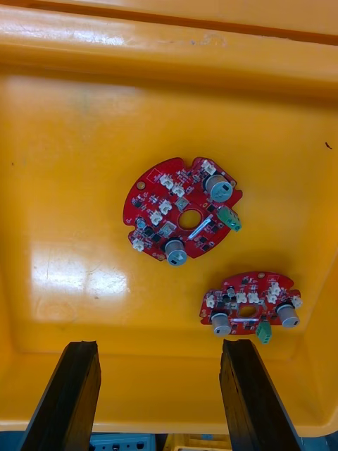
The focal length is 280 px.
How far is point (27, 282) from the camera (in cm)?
25.1
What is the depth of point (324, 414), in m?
0.256
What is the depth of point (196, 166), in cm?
20.0
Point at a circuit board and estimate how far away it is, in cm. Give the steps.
Pixel: (155, 206)
Edge pixels: (123, 210), (230, 207)
Apparent size = √((230 − 123)² + (210 − 207)²) = 107 px
True size ≈ 8.5 cm
Depth = focal length × true size / apparent size = 280 × 8.5 / 107 = 22.2 cm
